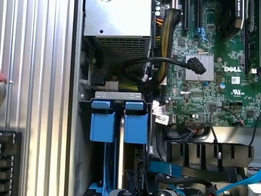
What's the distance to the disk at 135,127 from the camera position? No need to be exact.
18 cm
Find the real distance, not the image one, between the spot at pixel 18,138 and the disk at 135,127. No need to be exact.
25 cm
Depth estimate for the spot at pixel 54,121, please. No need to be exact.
35 cm
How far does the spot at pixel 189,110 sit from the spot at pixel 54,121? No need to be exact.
24 cm
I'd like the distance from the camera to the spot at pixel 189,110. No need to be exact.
32 cm
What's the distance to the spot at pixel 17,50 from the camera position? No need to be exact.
36 cm
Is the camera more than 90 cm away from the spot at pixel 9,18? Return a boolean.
false
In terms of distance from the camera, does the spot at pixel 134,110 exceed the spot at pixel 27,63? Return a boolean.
false
